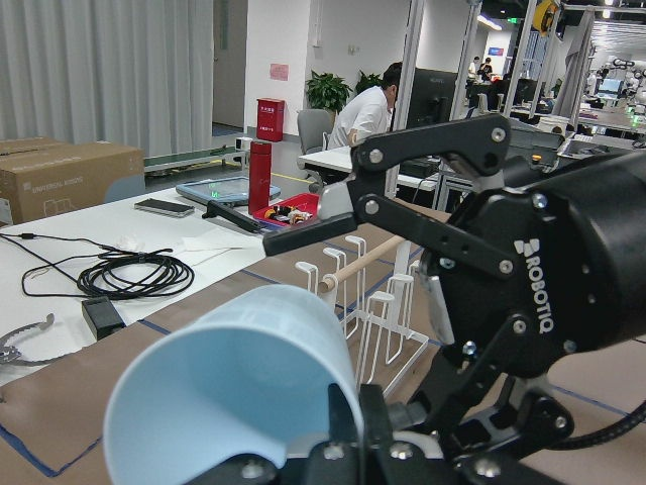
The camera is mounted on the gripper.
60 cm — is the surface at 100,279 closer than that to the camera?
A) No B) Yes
A) No

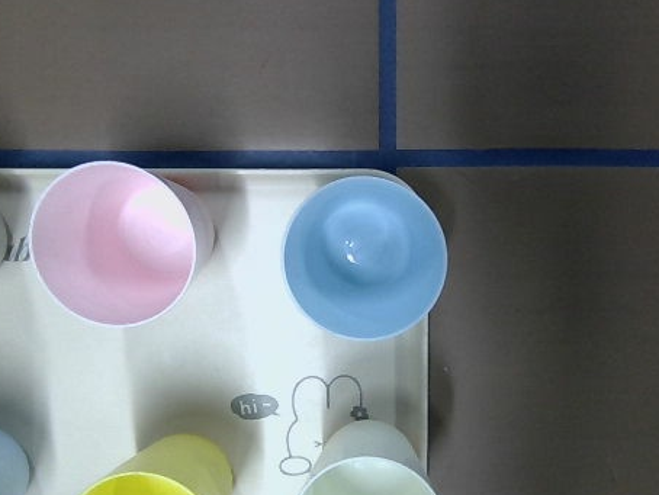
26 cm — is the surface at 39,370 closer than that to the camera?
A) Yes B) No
B) No

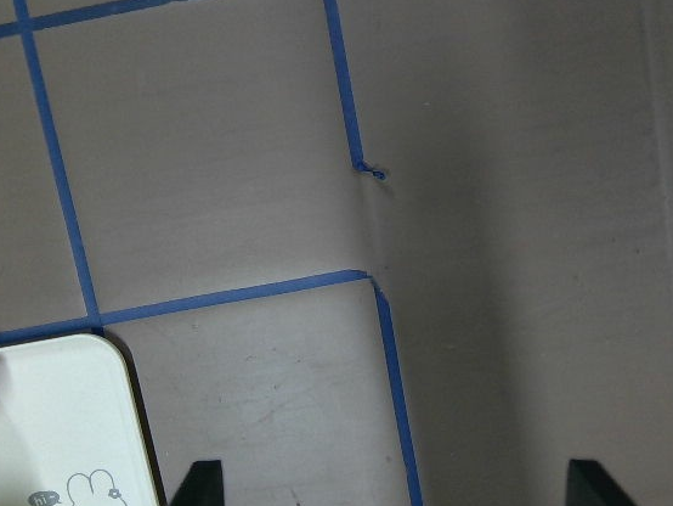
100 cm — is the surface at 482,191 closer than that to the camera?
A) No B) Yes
B) Yes

